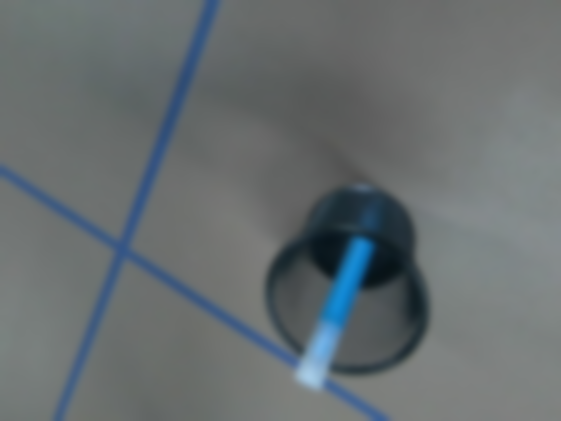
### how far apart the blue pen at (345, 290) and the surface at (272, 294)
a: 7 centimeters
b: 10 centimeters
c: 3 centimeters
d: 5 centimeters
d

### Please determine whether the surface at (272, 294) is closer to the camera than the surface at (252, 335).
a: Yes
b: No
a

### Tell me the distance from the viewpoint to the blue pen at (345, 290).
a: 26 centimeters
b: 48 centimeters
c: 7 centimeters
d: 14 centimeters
a

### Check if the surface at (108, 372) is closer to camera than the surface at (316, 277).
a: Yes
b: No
b

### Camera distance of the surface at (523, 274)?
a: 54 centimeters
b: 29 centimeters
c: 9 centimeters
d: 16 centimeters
b

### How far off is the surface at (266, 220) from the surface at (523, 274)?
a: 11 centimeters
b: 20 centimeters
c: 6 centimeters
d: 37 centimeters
b

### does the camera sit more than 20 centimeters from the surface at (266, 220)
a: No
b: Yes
b

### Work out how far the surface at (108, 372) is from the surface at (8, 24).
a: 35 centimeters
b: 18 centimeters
a

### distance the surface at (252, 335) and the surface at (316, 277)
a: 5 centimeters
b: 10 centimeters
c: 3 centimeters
b

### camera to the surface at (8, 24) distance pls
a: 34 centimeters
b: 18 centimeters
a

